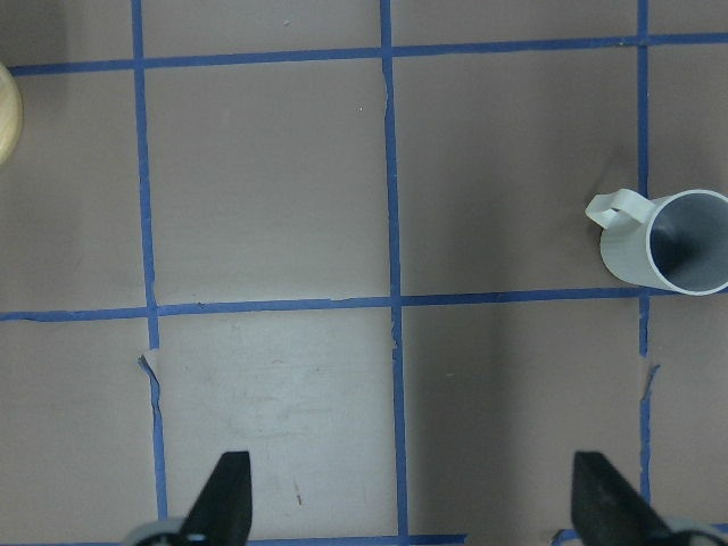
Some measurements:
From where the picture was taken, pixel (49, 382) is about 52.9 cm away.
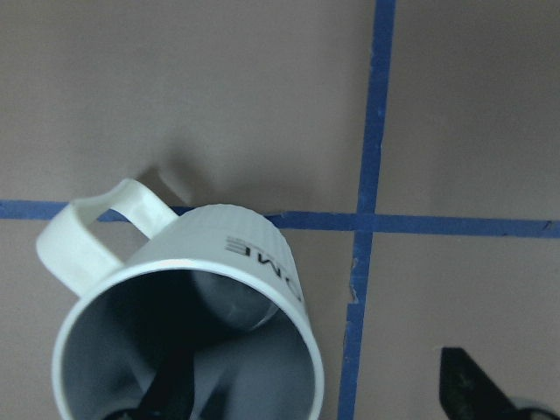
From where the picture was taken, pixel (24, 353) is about 23.6 cm away.
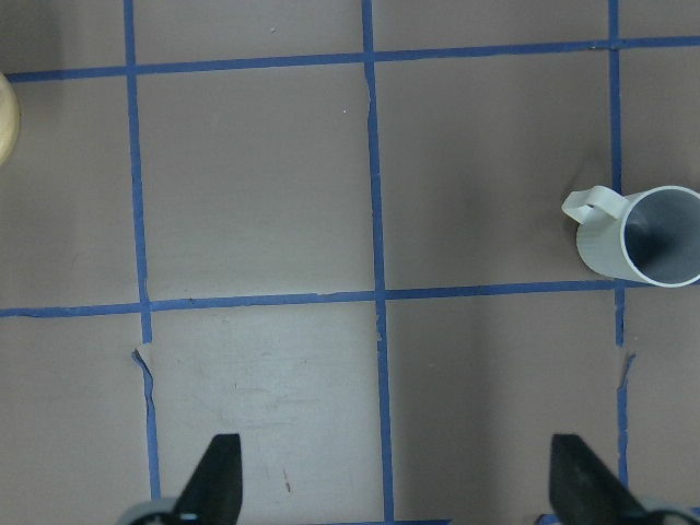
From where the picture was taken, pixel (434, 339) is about 51.9 cm away.
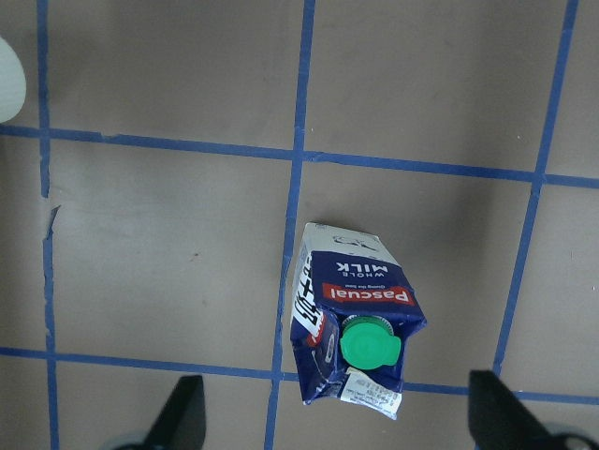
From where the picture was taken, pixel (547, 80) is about 40.4 cm away.
